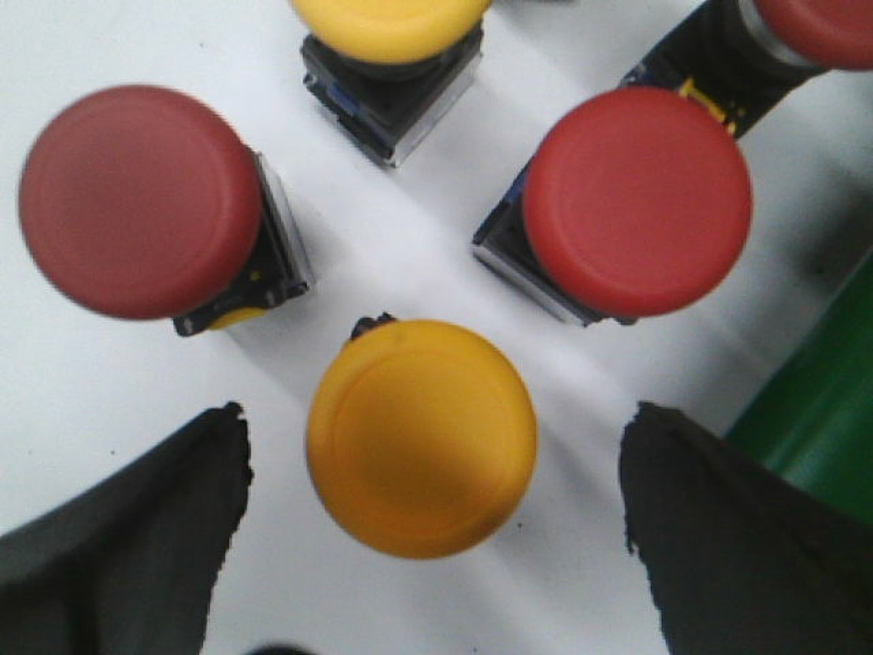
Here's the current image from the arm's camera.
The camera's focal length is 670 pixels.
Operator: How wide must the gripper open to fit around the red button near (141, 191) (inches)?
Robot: About 1.5 in.
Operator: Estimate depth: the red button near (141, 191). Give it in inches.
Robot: About 4.2 in.
